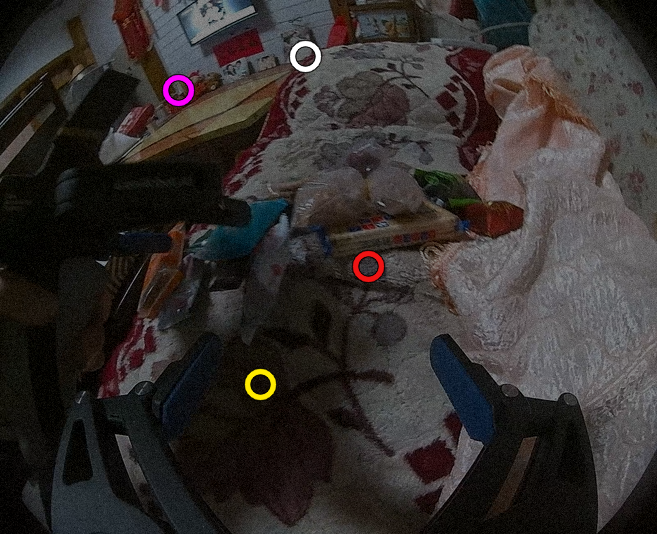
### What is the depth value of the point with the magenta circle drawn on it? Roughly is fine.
1741 mm.

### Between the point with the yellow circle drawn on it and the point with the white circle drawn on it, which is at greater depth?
The point with the white circle drawn on it.

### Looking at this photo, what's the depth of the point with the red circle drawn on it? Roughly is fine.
180 mm.

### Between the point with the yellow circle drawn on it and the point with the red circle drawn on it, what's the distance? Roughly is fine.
113 mm.

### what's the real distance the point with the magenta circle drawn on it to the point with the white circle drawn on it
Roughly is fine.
1400 mm.

